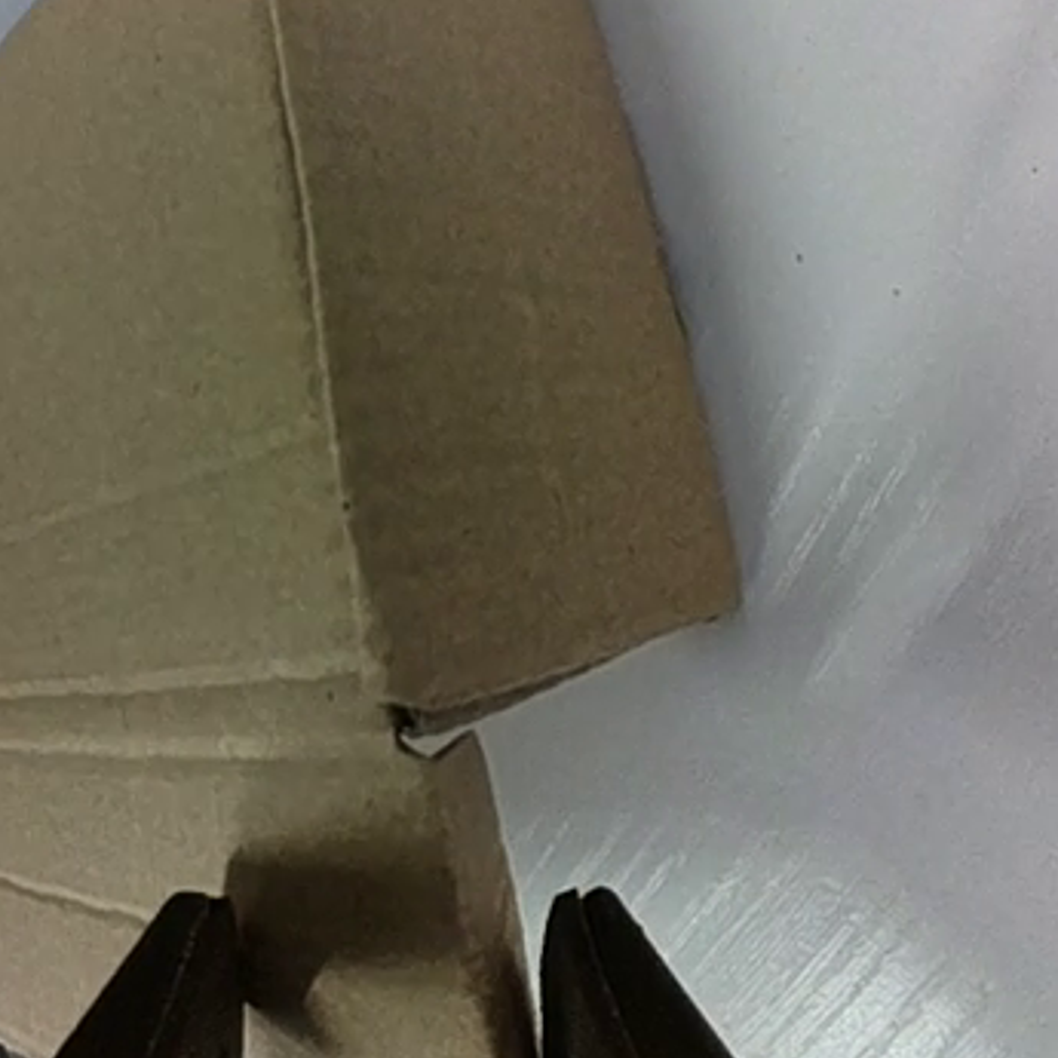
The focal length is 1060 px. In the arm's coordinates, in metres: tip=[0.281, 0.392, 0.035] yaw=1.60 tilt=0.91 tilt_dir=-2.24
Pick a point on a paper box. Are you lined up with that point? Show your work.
Paper box: pixel (240, 280)
Spot straight below the gripper: (395, 941)
Offset right in the image ≈ -0.004 m
Offset up in the image ≈ 0.062 m
Image right, in the arm's axes = (cos(yaw), sin(yaw)) = (cos(1.60), sin(1.60)) = (-0.029, 1.000)
Image up, in the arm's axes = (-sin(yaw), cos(yaw)) = (-1.000, -0.029)
Move = offset right × image right + offset up × image up = -0.004 × (-0.029, 1.000) + 0.062 × (-1.000, -0.029) = (-0.062, -0.006) m
Goal = tip + move = (0.281, 0.392) + (-0.062, -0.006) = (0.219, 0.386) m
Length of the move = √((-0.062)² + (-0.006)²) = 0.062 m
Lined up (within 0.02 m)? 0.062 ≥ 0.02, so no
